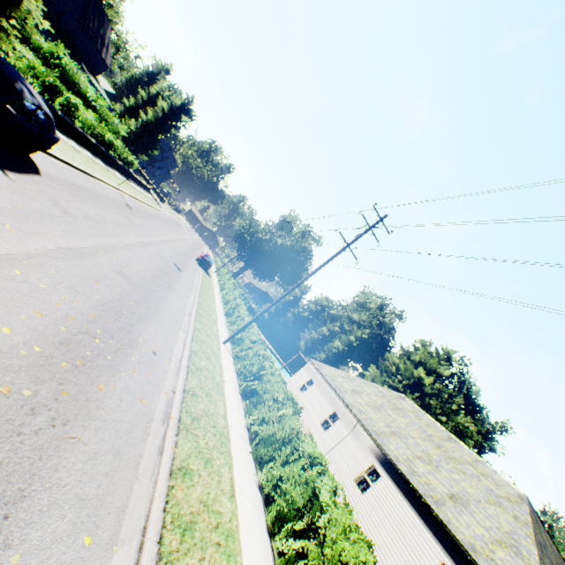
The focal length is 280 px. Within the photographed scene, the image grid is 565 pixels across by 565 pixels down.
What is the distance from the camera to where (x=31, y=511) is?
2805mm

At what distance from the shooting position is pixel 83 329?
553 centimetres

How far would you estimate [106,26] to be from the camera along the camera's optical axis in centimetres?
4288

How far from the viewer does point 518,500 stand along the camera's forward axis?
566 inches

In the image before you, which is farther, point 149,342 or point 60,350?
point 149,342

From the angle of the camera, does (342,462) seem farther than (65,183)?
Yes

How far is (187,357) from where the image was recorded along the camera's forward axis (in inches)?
360

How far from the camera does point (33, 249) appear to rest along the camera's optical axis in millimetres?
5891

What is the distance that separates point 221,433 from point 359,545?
387cm

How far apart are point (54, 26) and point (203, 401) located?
155 feet

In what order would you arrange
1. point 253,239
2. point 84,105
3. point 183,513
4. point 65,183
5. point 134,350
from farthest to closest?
point 253,239 → point 84,105 → point 65,183 → point 134,350 → point 183,513

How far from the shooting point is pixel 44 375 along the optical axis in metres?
4.02

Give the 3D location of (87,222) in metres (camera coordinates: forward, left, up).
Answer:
(9.96, 6.86, 2.13)

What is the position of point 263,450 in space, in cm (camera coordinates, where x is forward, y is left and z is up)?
(811, 54, -483)

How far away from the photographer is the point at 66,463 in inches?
136

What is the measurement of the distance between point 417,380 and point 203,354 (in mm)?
49258

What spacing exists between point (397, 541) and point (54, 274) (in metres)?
16.5

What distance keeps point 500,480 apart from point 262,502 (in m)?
16.4

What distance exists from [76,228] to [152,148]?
51315mm

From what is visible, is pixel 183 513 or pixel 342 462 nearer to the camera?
pixel 183 513

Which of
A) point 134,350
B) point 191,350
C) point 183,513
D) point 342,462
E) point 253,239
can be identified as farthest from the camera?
point 253,239

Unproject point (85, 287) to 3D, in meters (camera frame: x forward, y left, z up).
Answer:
(6.70, 4.68, -0.12)

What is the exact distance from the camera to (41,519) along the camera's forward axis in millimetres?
2838
